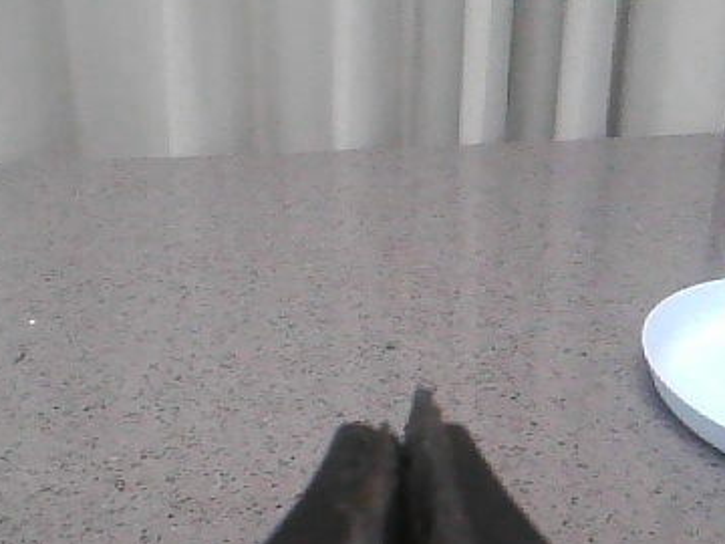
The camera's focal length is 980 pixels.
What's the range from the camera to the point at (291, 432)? 43.3 cm.
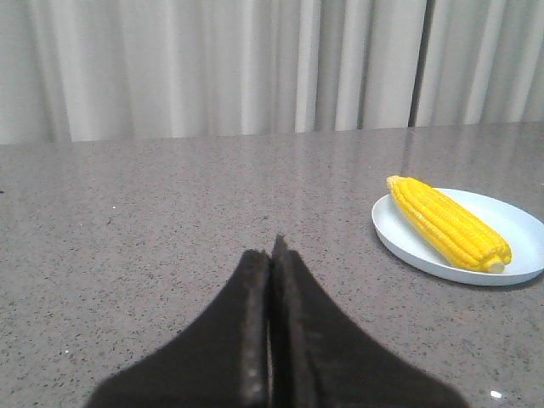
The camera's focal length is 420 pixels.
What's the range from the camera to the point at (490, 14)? 81.4 cm.
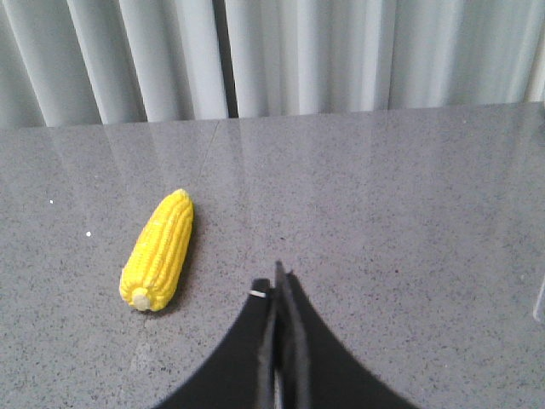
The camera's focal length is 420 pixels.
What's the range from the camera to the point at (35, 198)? 58.1 cm.
